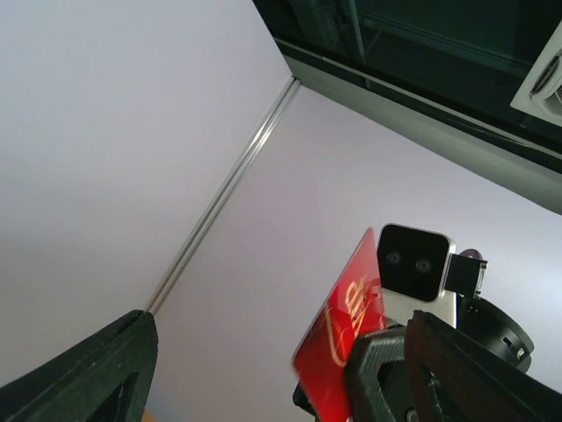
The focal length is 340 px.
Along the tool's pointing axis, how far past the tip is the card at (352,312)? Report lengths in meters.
0.022
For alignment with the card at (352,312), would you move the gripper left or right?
right
